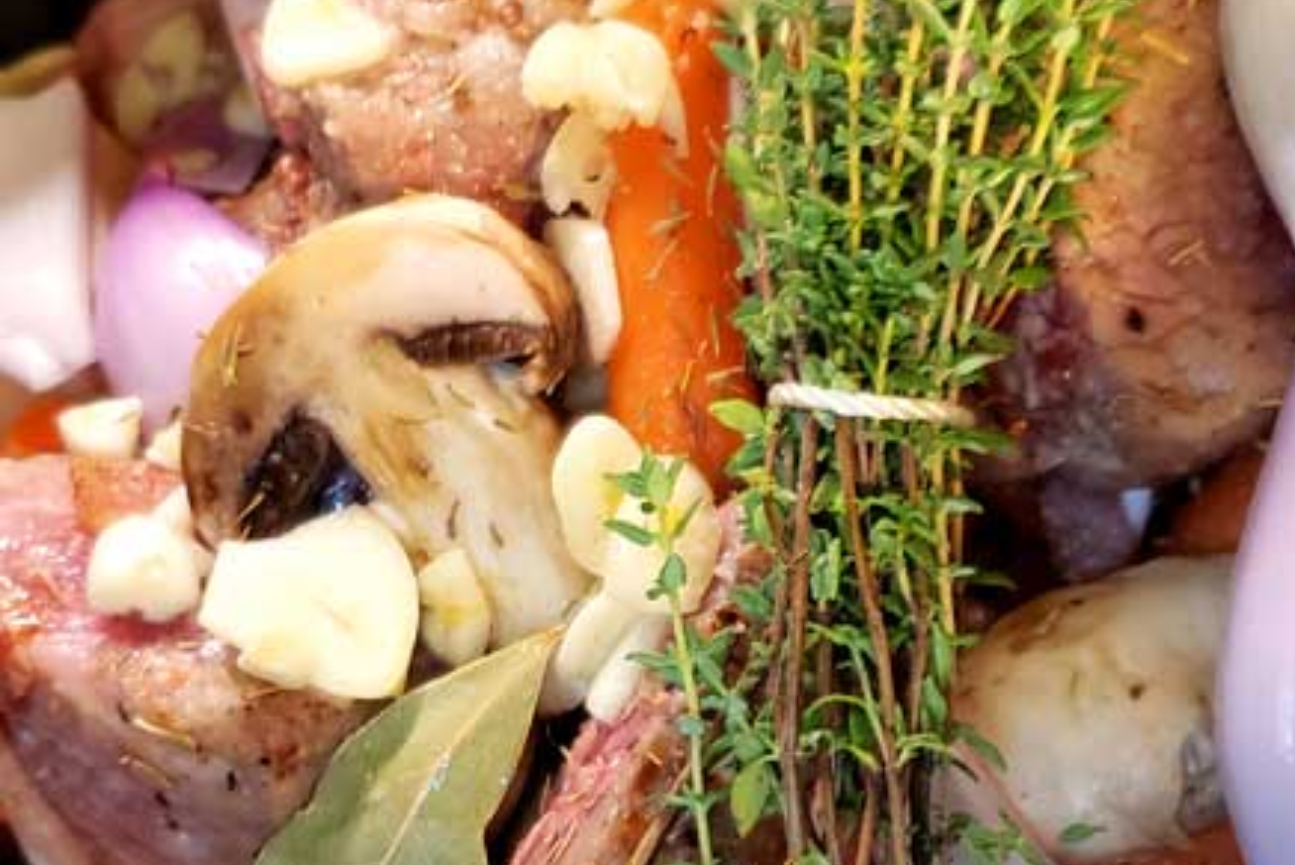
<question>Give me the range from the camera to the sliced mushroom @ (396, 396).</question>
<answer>Maybe 41.3 cm.</answer>
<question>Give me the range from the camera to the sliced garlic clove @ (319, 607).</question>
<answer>Maybe 40.8 cm.</answer>
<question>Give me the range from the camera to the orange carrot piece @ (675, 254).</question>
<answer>Maybe 41.4 cm.</answer>
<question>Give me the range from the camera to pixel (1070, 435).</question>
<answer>Maybe 41.2 cm.</answer>
